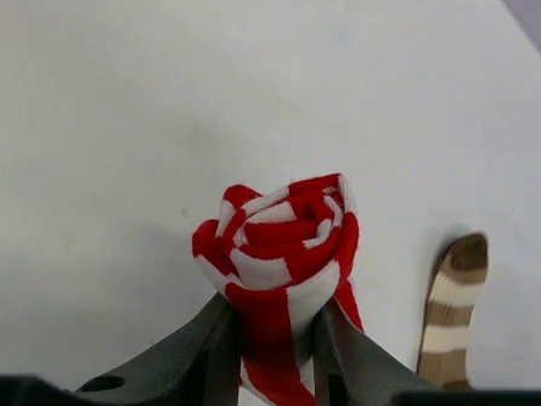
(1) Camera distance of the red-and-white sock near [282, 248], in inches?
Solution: 4.7
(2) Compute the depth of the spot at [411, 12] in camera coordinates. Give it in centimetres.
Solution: 41.0
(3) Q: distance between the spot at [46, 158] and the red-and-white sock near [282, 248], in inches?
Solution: 6.2
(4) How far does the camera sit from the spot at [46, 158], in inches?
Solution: 9.1
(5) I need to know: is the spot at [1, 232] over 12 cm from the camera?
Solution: Yes.
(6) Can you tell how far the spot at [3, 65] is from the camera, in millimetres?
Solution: 222
